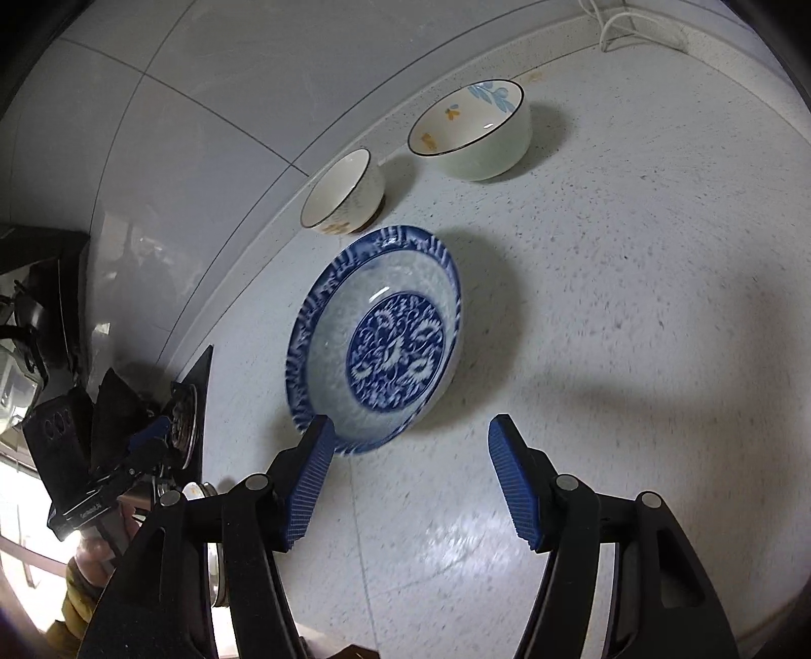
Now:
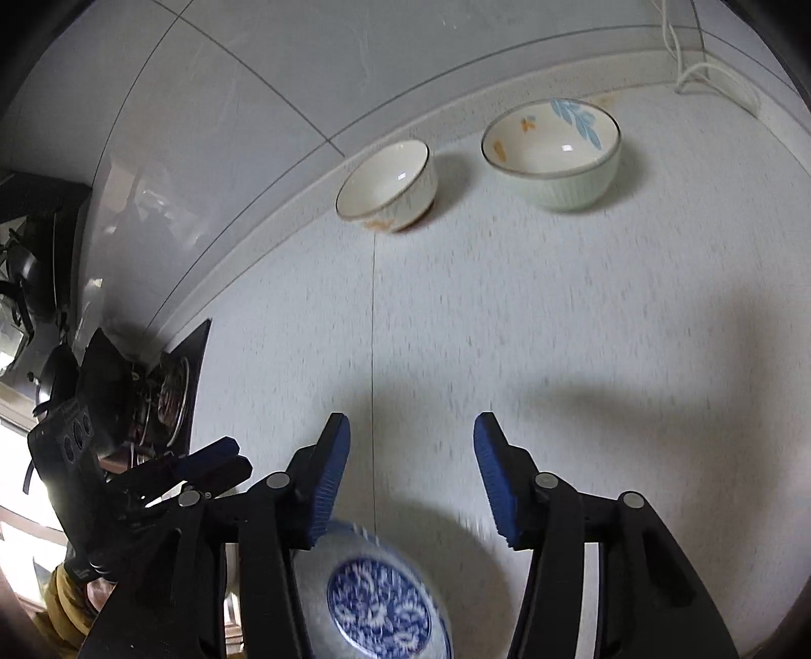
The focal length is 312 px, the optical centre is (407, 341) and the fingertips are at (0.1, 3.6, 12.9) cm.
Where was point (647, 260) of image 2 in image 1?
[573, 204]
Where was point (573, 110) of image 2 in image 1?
[488, 88]
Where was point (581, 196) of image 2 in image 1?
[504, 161]
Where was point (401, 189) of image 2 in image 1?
[348, 192]
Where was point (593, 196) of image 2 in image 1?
[516, 159]
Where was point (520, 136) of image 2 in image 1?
[447, 124]
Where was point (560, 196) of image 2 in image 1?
[485, 165]
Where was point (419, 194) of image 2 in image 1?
[366, 193]
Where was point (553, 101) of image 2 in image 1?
[470, 85]
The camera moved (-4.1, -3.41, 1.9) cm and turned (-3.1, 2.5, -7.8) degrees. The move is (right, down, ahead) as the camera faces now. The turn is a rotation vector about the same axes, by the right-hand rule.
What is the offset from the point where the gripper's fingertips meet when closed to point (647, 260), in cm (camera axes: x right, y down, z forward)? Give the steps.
Match in image 1: (573, 204)
Lens distortion: too large to triangulate
Estimated depth ≈ 15.9 cm
Right of the camera ≈ 16.2 cm
Down from the camera ≈ -5.5 cm
From the fingertips = (right, down, depth) - fingertips = (16.2, -5.5, 15.9) - (0.1, 3.6, 12.9) = (16.1, -9.1, 3.0) cm
Between the fingers? no
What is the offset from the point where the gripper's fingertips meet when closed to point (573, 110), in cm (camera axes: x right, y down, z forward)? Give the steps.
Match in image 1: (488, 88)
Lens distortion: too large to triangulate
Estimated depth ≈ 17.0 cm
Right of the camera ≈ 13.3 cm
Down from the camera ≈ -18.4 cm
From the fingertips = (right, down, depth) - fingertips = (13.3, -18.4, 17.0) - (0.1, 3.6, 12.9) = (13.2, -22.0, 4.1) cm
Between the fingers? no
